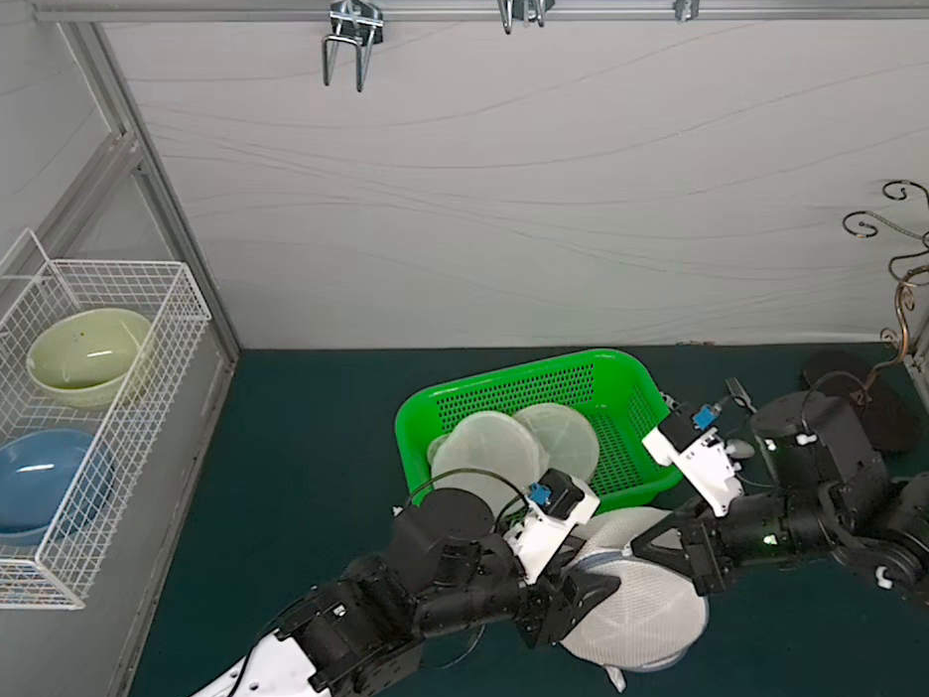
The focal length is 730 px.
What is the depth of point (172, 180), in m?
1.02
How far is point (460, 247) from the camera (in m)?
1.11
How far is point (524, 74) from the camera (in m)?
0.91
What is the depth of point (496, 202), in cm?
109.0
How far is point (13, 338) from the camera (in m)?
0.72
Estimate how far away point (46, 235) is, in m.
0.80
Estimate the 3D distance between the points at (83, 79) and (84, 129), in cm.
6.0
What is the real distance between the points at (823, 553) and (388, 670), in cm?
32.9
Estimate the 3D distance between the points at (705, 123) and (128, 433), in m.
0.79
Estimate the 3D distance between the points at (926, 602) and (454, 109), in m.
0.80
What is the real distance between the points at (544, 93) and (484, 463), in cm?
50.3
